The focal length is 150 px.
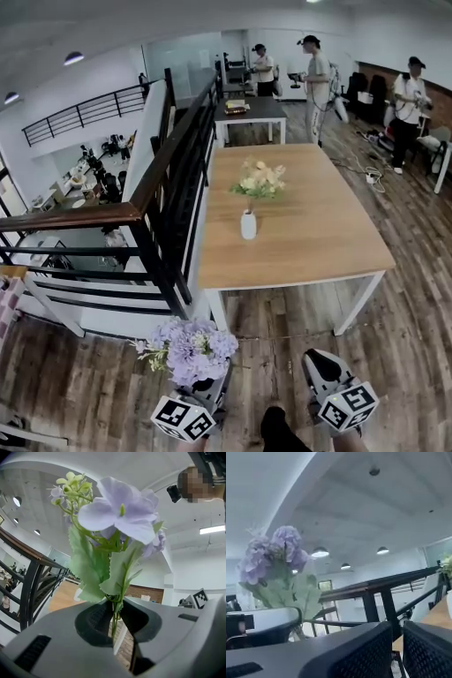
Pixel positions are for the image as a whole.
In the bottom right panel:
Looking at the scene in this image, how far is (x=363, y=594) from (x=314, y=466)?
1.219 m

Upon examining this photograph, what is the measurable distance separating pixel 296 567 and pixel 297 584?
1.09 inches

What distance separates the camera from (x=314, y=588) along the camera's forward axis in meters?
0.256

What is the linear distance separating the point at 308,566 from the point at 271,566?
62 mm

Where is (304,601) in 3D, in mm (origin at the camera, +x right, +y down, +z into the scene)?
(-57, 59, 252)

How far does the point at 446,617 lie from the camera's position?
544 millimetres

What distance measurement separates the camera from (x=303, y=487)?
5.154ft

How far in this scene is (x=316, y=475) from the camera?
4.547 feet

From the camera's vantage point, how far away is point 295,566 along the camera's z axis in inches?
10.46

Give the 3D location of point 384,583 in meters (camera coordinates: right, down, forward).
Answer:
(0.253, 0.108, 0.825)

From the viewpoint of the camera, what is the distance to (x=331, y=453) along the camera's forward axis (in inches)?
44.19

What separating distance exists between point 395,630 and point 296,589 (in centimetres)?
75.9

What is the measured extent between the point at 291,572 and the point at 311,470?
1.395 metres

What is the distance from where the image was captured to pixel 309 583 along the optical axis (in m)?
0.259

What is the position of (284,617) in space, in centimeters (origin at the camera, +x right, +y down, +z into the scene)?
(-7.7, 7.1, 21.1)

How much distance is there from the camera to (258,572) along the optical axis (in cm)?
25.3

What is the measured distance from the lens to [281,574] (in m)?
0.261
